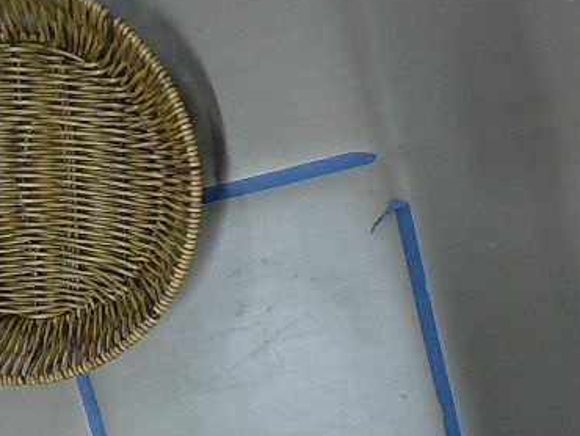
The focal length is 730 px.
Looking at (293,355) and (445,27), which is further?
(293,355)

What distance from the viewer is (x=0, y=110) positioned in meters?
0.481

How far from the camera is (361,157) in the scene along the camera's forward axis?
0.456 metres

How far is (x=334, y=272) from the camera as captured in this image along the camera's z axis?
0.465 meters

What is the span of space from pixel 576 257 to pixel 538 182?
0.053 metres

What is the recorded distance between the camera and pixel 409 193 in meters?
0.454

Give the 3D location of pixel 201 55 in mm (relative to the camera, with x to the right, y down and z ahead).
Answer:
(-55, -101, 465)

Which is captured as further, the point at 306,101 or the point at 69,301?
the point at 69,301

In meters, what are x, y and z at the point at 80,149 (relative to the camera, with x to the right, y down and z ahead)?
(-0.132, -0.043, 0.475)

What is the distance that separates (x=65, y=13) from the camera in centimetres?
45.2

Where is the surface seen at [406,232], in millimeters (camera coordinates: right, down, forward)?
(74, 9, 456)

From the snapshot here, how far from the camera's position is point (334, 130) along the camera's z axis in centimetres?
45.7

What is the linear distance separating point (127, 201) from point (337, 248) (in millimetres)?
137

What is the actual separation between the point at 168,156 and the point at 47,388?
180 mm

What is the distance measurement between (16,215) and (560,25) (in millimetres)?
363

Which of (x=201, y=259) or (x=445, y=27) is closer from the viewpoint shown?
(x=445, y=27)

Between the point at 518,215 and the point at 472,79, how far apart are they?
89mm

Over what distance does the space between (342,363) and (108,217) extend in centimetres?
17.7

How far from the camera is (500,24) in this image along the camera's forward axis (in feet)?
1.435

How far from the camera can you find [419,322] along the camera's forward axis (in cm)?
46.0

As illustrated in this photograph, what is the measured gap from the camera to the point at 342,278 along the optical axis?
1.523ft
